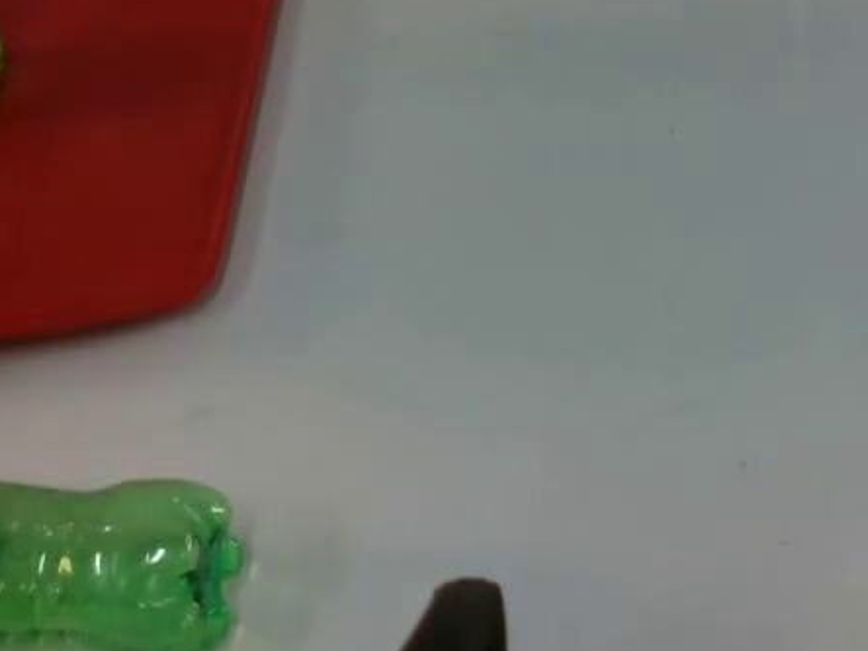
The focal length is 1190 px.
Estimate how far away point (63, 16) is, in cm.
66.8
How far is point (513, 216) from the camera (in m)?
0.552
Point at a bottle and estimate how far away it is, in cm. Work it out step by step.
Pixel: (118, 569)
Edge pixels: (85, 645), (89, 491)
Size in the image = sqrt((89 - 85)**2 + (645 - 491)**2) = 154 px
Physical size ~ 5.2 cm
Distance from the camera = focal length * physical size / size in the image = 1190 * 5.2 / 154 = 40.2 cm
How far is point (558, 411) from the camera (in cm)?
47.9
